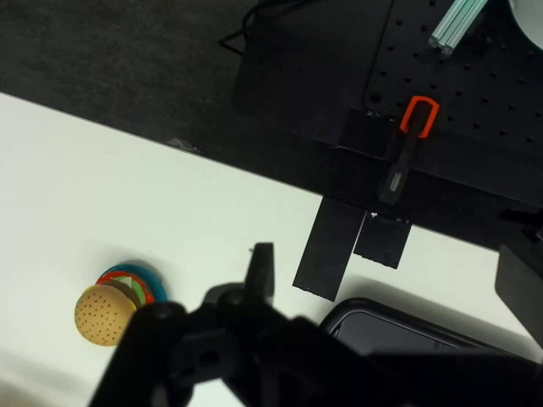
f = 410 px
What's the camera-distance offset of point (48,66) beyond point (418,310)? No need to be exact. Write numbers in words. One hundred sixteen centimetres
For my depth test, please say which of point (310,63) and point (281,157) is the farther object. Point (281,157)
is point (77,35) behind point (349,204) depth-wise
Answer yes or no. Yes
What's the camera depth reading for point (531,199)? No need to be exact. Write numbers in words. Forty centimetres
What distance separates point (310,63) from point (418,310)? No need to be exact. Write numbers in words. Thirty centimetres
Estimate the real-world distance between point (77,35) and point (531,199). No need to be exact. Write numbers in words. One hundred sixty-three centimetres
